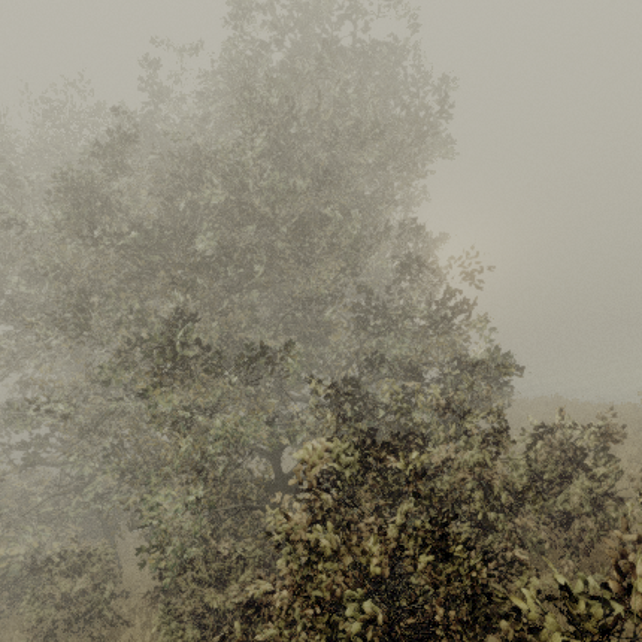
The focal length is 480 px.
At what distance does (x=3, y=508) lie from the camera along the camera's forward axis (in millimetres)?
16986

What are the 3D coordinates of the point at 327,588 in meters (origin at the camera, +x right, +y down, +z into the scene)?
(0.07, 2.42, 4.52)

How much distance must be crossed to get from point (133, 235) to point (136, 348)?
219 centimetres

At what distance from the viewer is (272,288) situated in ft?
45.6

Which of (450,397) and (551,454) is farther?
(551,454)

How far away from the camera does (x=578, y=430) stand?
10.7m

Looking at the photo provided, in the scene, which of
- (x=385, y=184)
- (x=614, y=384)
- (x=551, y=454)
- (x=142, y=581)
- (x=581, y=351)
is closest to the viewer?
(x=551, y=454)

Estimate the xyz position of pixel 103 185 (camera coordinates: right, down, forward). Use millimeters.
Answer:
(-4862, -3084, 10771)

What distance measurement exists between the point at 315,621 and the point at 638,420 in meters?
19.0

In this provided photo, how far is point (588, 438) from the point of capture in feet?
35.3

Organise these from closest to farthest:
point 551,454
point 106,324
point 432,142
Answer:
1. point 551,454
2. point 106,324
3. point 432,142

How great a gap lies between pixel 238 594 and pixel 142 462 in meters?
4.36

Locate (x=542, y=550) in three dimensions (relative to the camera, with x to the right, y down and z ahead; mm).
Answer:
(5308, 5412, 11551)

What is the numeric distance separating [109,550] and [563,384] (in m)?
32.4

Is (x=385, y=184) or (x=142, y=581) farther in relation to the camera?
(x=142, y=581)

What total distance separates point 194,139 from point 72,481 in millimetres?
14887

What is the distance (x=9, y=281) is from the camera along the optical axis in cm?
1373

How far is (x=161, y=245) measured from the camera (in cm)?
1044

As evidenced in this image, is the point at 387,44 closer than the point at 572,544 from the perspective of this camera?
No

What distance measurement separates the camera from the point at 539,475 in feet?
35.2

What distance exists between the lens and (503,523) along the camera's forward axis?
719 centimetres
